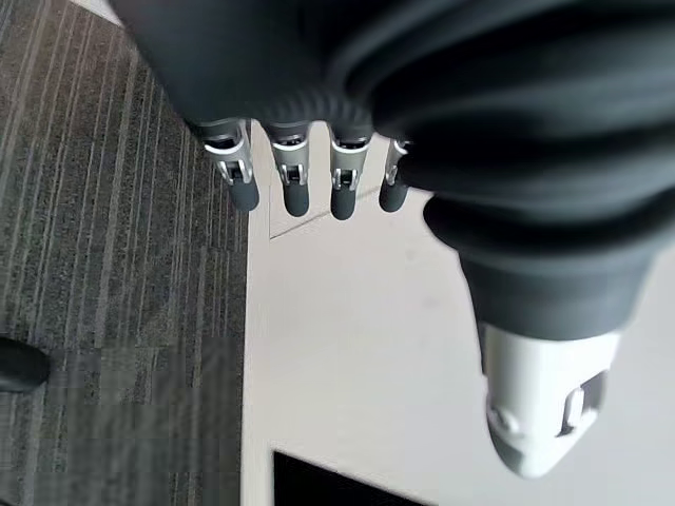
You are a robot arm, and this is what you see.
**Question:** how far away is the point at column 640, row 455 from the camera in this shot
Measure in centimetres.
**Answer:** I'd estimate 23.6 centimetres.

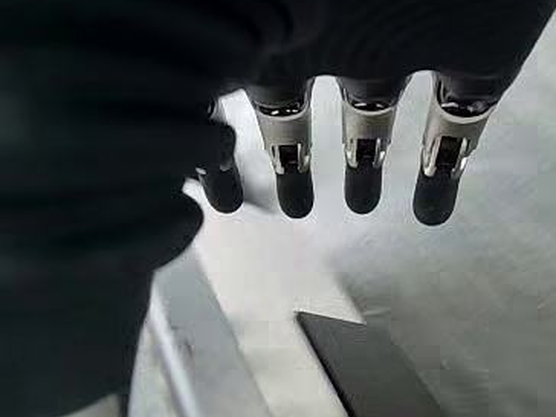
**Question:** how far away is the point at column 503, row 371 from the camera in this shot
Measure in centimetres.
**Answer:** I'd estimate 48.9 centimetres.

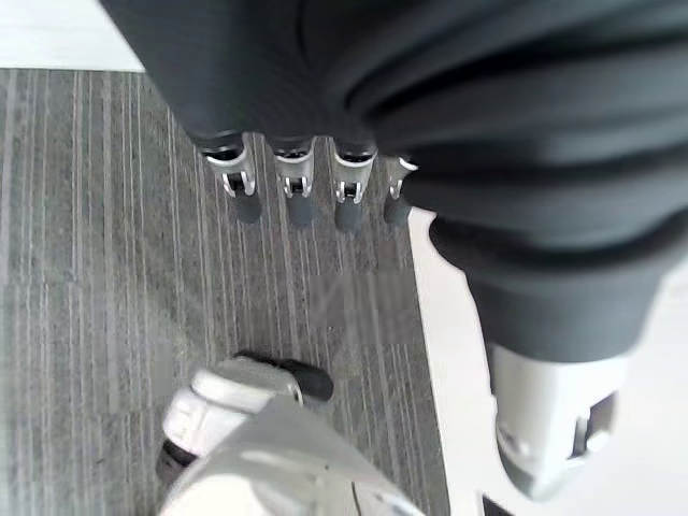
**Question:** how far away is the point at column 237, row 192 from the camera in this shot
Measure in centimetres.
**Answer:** I'd estimate 16.6 centimetres.

